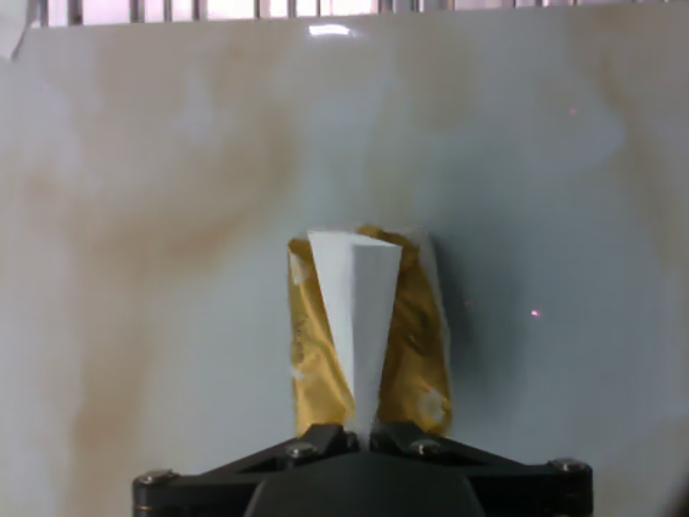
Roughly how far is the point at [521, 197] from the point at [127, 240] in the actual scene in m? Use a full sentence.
The 3D distance between the point at [521, 197] and the point at [127, 240] comes to 0.285 metres.
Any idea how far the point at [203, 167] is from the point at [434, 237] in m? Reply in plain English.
Straight-line distance, the point at [203, 167] to the point at [434, 237]: 0.173 metres.
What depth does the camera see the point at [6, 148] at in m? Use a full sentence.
The photo places the point at [6, 148] at a depth of 0.473 metres.
